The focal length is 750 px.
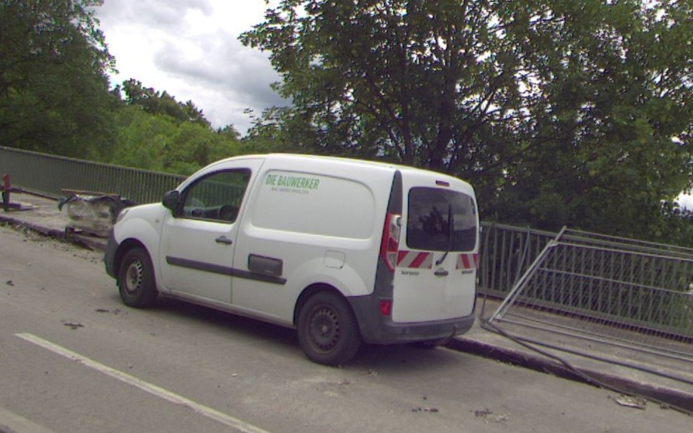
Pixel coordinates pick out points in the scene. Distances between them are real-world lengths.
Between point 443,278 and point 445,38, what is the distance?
8.04 meters

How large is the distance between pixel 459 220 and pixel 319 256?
53.5 inches

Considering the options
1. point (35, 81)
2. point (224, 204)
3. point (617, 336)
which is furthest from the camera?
point (35, 81)

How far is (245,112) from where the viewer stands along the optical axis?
15141 millimetres

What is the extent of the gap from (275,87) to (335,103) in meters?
1.53

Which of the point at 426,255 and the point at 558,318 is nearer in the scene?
the point at 426,255

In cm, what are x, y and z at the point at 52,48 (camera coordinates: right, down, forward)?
(-1427, -796, 3875)

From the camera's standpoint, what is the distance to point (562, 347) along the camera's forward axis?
26.5 feet

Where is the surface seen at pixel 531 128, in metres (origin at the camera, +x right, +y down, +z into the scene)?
(3.73, -1.70, 14.60)

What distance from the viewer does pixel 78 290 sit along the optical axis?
9.03 meters

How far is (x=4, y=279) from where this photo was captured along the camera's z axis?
9262 millimetres

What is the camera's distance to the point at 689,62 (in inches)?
494

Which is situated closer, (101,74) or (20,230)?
(20,230)

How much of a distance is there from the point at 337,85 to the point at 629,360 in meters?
9.56

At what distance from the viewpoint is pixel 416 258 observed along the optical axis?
6.49 m

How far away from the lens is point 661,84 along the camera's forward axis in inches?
468

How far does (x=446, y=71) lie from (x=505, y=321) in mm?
7118

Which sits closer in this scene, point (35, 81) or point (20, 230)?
point (20, 230)

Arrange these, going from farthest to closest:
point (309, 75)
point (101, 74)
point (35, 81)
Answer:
1. point (101, 74)
2. point (35, 81)
3. point (309, 75)

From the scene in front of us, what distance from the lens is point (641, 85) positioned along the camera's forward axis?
42.6 ft

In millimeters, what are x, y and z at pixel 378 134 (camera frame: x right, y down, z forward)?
(836, -1955, 18429)

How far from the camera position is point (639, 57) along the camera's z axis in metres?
12.5

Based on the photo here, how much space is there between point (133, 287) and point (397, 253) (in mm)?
3534
